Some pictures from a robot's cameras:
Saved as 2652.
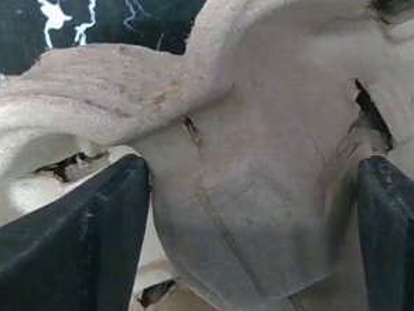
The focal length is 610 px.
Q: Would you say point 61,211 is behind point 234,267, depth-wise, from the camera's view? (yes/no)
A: No
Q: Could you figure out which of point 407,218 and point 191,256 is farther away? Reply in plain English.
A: Point 191,256 is farther.
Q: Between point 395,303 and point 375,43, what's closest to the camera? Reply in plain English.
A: It's point 395,303.
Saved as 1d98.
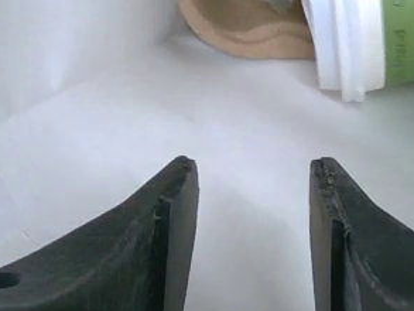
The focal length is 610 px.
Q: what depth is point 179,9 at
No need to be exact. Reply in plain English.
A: It's 26 centimeters away.
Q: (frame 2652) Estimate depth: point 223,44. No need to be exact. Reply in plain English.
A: About 12 centimeters.
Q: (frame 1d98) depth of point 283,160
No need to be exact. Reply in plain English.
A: Roughly 21 centimeters from the viewpoint.
